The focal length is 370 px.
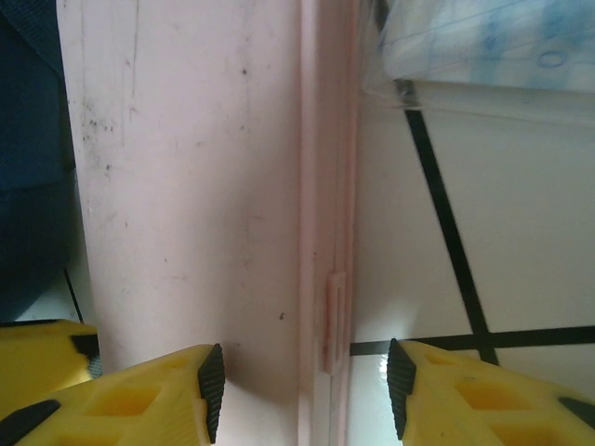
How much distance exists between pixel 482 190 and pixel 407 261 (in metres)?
0.025

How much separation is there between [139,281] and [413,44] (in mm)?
101

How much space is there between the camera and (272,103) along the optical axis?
0.082m

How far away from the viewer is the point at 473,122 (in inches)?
3.16

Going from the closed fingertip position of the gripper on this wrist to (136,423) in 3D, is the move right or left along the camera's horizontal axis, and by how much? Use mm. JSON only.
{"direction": "left", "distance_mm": 28}

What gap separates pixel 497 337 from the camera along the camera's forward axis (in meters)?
0.086

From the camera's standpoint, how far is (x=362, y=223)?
99mm

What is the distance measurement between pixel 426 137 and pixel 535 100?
22 mm

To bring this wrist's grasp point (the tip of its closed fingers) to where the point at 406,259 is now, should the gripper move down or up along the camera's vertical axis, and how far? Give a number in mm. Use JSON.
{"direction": "up", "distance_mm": 26}

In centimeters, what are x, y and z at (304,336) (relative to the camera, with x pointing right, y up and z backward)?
(0.2, -2.7, -9.0)

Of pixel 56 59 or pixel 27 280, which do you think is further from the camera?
pixel 27 280

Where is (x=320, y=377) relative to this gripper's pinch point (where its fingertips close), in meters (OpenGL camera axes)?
(0.004, -0.005, -0.002)

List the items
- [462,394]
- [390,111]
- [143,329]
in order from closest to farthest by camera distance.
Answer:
[462,394] < [390,111] < [143,329]

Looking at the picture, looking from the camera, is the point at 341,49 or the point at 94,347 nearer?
the point at 341,49

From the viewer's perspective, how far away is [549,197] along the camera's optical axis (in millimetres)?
75

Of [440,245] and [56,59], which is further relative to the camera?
[56,59]

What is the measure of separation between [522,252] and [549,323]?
1.7cm

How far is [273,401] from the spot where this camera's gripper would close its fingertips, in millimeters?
16

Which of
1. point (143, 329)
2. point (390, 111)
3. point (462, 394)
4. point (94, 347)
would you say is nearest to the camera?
point (462, 394)

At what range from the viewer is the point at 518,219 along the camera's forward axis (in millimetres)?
79

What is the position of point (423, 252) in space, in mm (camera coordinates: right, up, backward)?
(32, -6, -92)

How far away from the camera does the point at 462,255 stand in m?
0.087

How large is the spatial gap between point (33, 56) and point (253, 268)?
0.127 meters

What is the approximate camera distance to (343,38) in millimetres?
85

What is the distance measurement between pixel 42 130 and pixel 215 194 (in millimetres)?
105

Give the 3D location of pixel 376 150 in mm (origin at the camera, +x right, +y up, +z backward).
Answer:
(20, 20, -93)

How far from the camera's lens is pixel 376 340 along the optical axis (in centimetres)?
10.3
